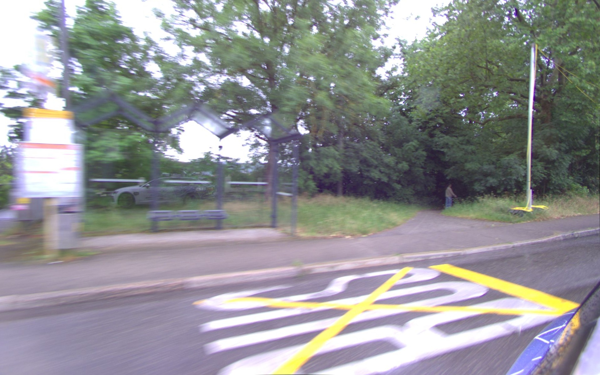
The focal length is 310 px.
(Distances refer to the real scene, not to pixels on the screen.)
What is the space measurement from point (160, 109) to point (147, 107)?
17.9 inches

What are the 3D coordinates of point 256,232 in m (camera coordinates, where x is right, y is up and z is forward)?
(-0.97, -1.14, 7.61)

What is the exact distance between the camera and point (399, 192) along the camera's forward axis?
18566 millimetres

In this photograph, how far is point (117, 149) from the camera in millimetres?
8798

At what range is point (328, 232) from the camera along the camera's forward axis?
7.62 m

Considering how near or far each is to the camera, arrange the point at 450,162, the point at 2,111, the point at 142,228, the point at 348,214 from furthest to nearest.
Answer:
1. the point at 450,162
2. the point at 2,111
3. the point at 348,214
4. the point at 142,228

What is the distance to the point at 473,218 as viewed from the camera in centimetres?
1101

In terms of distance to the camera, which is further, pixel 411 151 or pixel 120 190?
pixel 411 151

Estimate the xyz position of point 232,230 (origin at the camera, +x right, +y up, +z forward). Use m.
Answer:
(-1.58, -1.13, 7.77)

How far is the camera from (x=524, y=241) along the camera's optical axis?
7419mm

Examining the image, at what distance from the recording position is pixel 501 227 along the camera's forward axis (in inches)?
353

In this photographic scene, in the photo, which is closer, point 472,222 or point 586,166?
point 472,222

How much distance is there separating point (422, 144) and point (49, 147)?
18.5 metres

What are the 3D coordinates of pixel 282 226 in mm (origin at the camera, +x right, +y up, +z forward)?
(-375, -1116, 8433)

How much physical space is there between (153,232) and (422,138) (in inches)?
639

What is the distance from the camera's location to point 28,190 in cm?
481

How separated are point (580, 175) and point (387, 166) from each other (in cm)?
941

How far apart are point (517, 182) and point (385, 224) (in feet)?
33.6

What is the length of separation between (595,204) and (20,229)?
792 inches

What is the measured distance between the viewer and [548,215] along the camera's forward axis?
1080cm

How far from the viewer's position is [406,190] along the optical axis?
18620 mm

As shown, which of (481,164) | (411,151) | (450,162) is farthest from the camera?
(450,162)

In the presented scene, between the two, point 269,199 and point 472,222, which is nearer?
point 472,222
